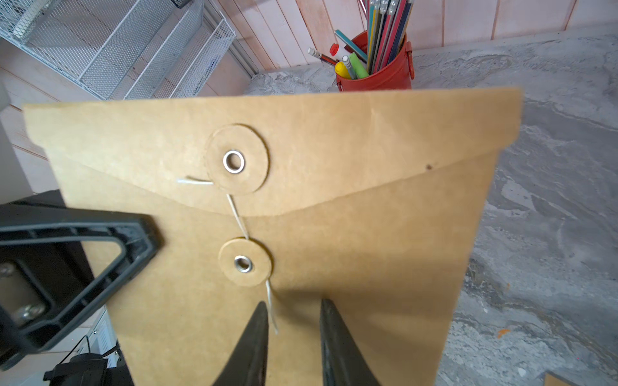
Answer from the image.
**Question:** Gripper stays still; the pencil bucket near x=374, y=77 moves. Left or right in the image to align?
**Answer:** left

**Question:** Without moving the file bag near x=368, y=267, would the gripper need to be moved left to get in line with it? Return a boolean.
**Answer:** false

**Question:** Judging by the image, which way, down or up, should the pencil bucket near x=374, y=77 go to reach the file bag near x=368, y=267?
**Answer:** down

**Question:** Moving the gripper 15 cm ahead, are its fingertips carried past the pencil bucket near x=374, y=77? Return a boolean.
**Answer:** false

